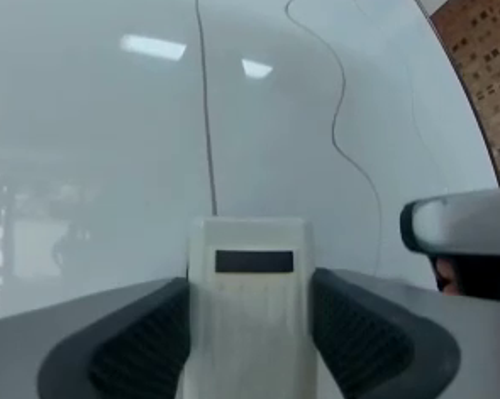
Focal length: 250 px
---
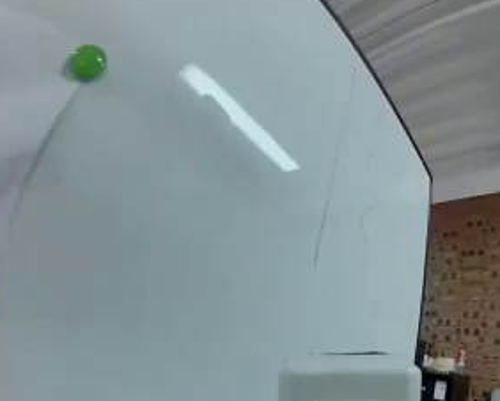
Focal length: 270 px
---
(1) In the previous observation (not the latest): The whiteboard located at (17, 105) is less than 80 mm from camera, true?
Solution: nope
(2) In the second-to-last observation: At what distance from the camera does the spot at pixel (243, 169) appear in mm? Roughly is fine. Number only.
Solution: 178
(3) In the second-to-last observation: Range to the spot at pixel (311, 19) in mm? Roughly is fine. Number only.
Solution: 235
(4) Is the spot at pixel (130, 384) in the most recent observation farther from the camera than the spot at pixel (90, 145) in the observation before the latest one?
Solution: yep
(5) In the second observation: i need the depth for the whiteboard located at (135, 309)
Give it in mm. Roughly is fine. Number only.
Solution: 268
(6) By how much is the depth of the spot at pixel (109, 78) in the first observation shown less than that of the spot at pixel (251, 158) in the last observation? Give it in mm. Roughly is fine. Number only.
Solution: 241
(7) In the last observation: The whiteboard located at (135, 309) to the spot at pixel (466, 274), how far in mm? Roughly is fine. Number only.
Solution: 2381
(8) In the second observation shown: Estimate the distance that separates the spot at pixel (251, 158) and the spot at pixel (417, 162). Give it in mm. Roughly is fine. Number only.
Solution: 669
